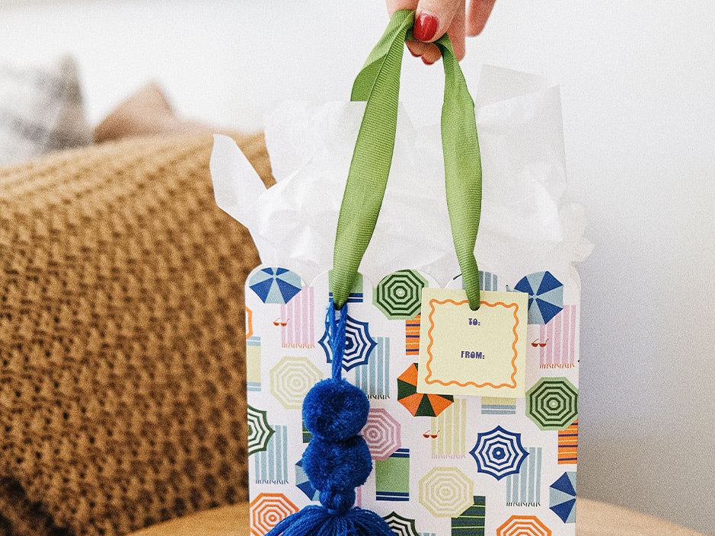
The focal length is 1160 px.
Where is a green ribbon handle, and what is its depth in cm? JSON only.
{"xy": [380, 160], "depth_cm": 54.1}
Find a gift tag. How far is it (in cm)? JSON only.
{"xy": [473, 342], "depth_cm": 54.0}
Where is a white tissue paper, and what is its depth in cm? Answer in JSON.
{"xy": [413, 187], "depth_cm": 55.8}
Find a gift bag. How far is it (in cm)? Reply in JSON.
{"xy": [413, 363], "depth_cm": 54.7}
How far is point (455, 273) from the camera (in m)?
0.547
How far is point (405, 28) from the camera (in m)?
0.568
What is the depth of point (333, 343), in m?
0.545
